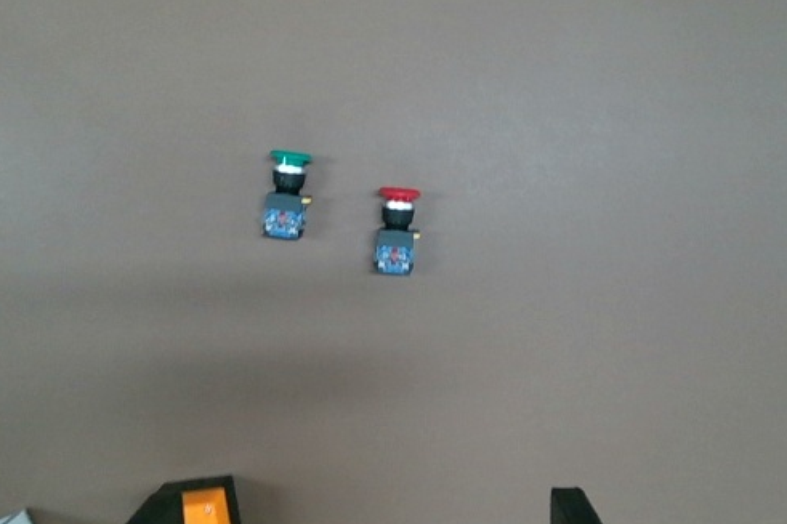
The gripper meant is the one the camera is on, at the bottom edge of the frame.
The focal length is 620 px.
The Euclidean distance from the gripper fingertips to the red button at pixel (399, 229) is 0.419 meters.
